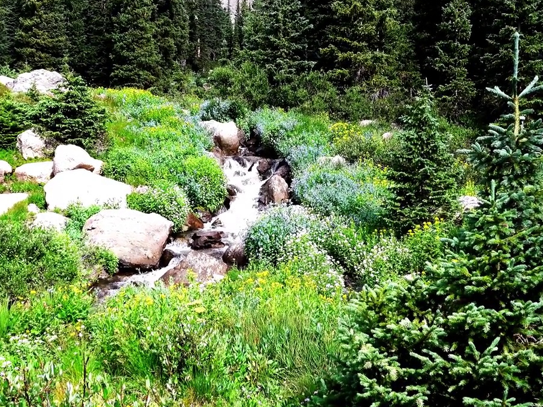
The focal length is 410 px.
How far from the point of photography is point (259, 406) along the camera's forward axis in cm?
394

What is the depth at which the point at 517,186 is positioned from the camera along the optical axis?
311 centimetres

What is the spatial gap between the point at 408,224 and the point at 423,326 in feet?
22.3

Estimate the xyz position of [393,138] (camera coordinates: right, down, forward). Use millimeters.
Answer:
(5041, -2675, 16526)

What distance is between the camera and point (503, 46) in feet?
63.7

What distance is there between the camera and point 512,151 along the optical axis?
123 inches

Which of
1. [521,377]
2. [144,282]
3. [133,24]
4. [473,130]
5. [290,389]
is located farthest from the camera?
[133,24]

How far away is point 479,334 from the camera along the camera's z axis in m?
2.68

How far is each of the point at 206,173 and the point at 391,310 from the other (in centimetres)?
1207

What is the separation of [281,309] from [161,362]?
1.59 meters

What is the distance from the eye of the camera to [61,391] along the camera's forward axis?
136 inches

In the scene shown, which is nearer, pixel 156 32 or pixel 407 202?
pixel 407 202

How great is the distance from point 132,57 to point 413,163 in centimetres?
3039

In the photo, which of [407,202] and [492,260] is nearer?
[492,260]

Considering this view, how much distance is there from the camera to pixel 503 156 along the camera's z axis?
311 centimetres

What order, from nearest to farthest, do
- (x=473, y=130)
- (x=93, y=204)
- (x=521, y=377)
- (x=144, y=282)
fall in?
(x=521, y=377) → (x=144, y=282) → (x=93, y=204) → (x=473, y=130)

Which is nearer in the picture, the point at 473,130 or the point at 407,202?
the point at 407,202

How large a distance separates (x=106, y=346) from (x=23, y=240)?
4728 mm

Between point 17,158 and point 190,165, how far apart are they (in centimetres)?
559

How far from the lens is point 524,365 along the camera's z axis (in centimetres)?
251

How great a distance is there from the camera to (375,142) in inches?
632

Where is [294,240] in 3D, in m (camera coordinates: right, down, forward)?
(0.53, 0.85, 9.32)

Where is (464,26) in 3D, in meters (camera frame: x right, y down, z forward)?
(10.33, -9.51, 21.14)
